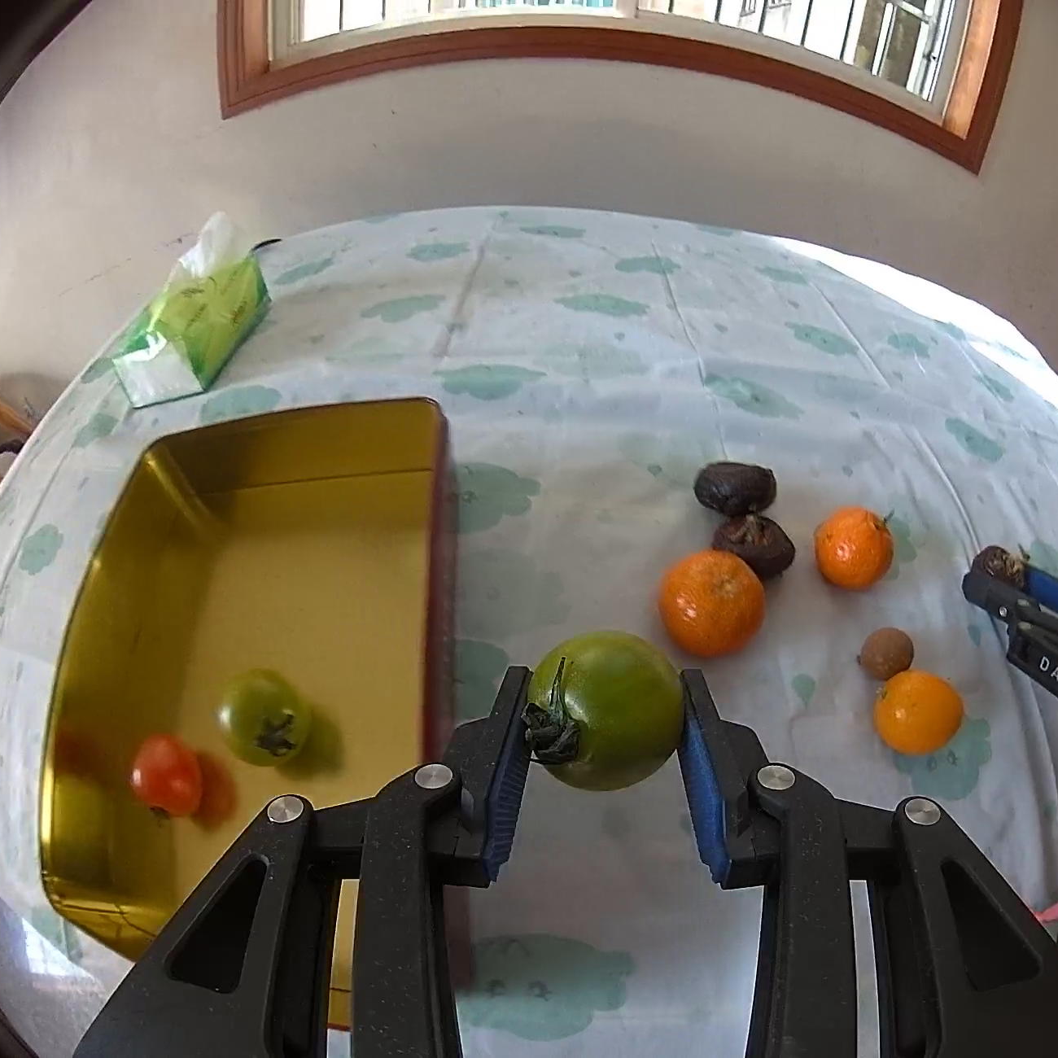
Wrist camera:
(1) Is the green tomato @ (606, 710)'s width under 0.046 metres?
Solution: Yes.
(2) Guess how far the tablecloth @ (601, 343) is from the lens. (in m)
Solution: Its depth is about 0.322 metres.
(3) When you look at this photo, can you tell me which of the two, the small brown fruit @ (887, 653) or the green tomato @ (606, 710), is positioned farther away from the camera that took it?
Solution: The more distant is the small brown fruit.
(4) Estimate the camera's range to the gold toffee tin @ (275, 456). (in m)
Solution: It's 0.210 metres away.
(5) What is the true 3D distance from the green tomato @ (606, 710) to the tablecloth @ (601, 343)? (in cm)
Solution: About 28.5 centimetres, straight-line.
